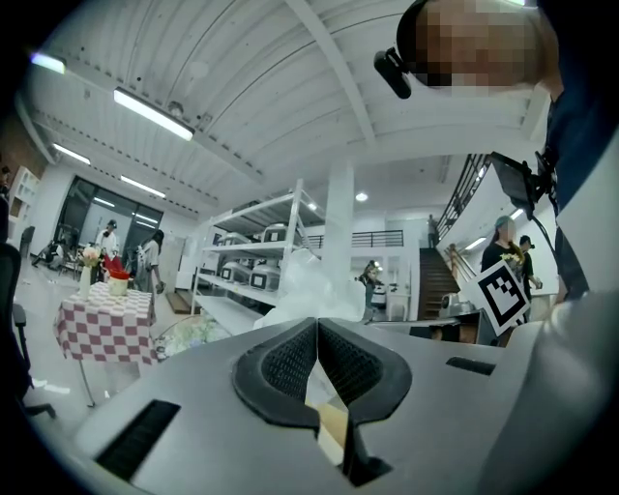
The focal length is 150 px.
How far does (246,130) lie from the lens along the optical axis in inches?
60.93

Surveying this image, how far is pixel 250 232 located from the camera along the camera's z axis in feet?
7.818

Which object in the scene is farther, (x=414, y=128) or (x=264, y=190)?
(x=264, y=190)

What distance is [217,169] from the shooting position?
2312 mm

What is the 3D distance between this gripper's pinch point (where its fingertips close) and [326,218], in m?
1.460

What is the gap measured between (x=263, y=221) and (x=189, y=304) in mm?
3165

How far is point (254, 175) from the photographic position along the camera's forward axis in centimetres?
236.3

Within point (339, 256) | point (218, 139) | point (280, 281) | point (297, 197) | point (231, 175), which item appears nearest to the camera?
point (280, 281)

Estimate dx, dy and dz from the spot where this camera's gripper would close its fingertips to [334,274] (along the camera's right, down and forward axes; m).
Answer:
(0.176, 0.201, 1.216)

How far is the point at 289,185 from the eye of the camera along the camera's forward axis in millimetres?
2315

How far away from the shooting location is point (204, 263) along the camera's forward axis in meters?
4.594

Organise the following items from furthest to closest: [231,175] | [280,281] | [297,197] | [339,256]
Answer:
[231,175] → [339,256] → [297,197] → [280,281]

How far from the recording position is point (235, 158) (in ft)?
6.594

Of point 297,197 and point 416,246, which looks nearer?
point 297,197

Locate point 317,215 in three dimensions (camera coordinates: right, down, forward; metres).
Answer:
(0.037, -0.328, 1.504)

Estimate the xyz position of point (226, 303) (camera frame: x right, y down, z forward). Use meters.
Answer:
(-1.379, 0.896, 2.031)

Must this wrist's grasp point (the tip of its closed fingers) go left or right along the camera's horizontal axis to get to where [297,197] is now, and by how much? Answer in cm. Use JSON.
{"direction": "left", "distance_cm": 14.6}

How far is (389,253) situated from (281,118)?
21.439 ft

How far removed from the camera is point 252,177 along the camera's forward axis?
2.335 metres

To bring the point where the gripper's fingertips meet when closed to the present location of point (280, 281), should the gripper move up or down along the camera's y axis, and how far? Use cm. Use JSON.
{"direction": "down", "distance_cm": 20.0}

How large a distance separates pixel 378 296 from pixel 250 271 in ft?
17.028

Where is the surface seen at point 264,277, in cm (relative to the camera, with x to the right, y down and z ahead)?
(-48.6, 30.9, 137.7)

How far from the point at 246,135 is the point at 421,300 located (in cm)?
416.4

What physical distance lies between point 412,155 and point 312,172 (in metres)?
1.289

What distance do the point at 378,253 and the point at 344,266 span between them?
5.915 meters

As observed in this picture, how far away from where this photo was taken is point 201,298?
76.08 inches

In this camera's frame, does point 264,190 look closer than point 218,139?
No
